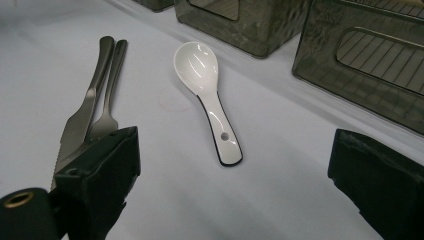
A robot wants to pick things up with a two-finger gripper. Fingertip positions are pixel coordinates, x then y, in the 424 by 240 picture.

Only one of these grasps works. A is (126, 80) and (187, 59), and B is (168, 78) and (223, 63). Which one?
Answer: B

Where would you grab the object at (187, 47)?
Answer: [[161, 87], [232, 60]]

